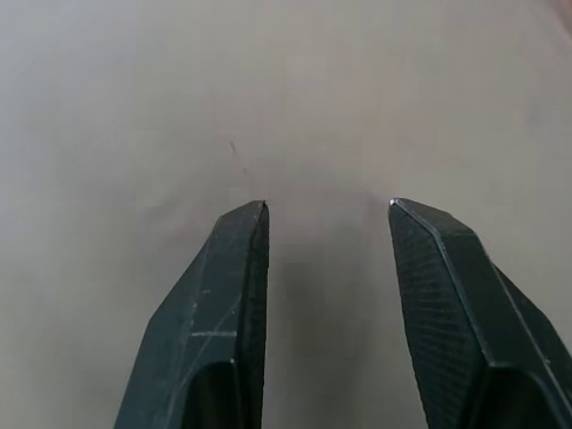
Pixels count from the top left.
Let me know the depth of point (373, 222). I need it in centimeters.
about 11 centimeters

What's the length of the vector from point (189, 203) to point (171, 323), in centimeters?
about 5 centimeters

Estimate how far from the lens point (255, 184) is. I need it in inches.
about 5 inches

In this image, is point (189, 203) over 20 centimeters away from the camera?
no

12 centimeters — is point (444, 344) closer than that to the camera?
yes

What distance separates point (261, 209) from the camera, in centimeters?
about 9 centimeters

